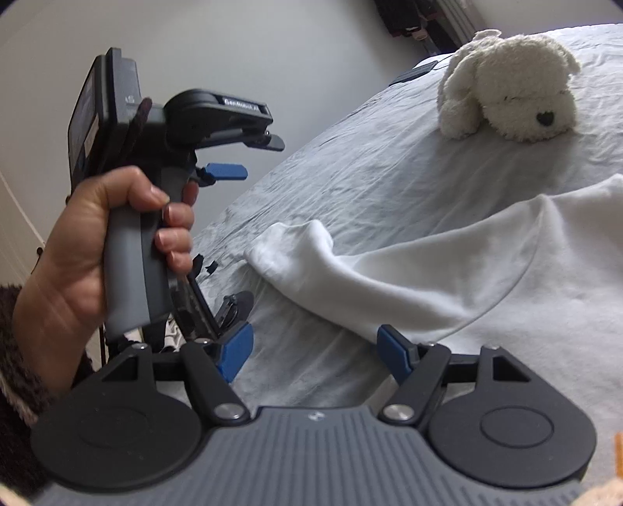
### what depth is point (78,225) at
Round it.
0.12 metres

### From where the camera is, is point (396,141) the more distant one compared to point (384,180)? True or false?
true

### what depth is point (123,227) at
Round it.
0.14 metres

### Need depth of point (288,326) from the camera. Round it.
0.25 metres

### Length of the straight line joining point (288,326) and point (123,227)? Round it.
0.16 metres

